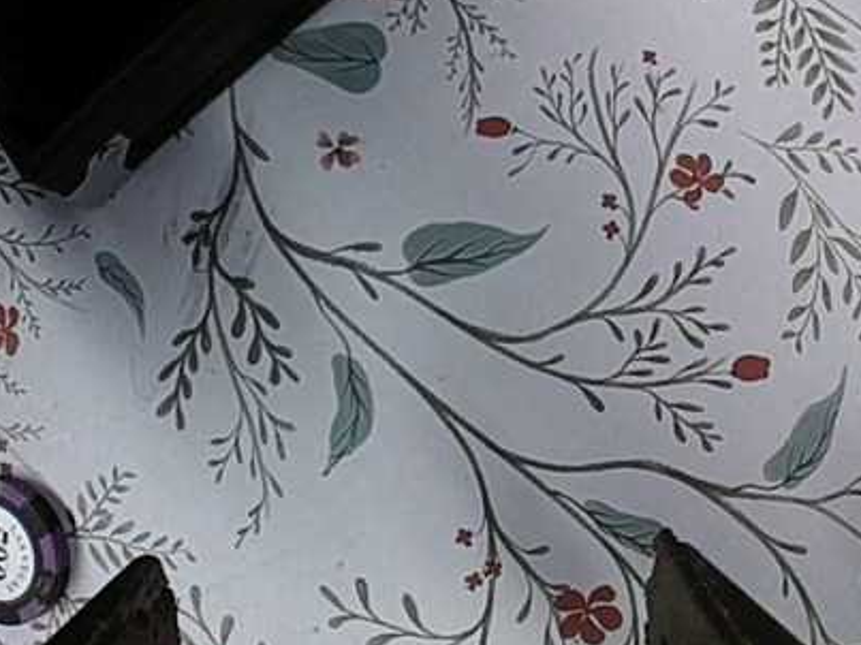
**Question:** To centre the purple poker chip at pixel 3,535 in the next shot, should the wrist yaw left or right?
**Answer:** left

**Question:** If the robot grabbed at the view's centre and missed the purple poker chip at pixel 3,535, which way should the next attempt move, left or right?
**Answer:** left

